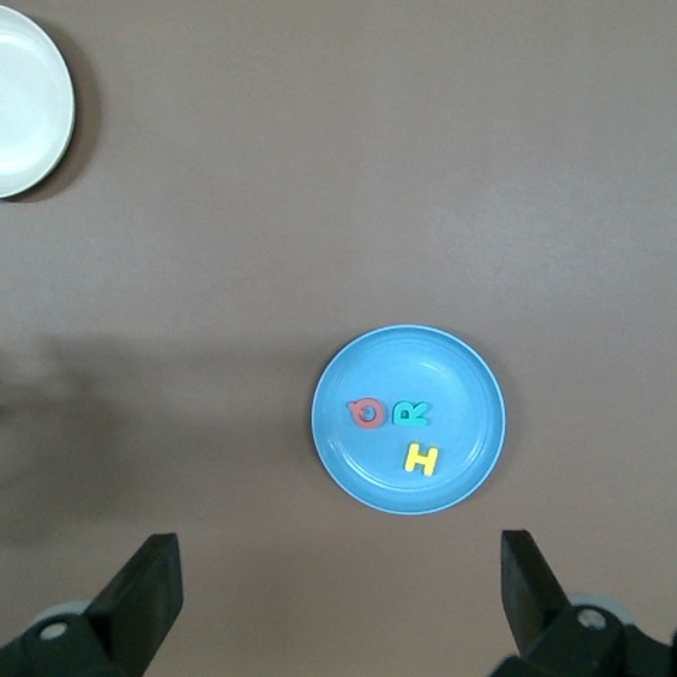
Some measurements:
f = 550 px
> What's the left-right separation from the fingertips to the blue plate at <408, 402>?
right by 46 millimetres
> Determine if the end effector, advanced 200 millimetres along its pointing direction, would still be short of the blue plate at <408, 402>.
yep
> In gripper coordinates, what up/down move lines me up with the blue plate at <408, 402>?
down by 52 millimetres
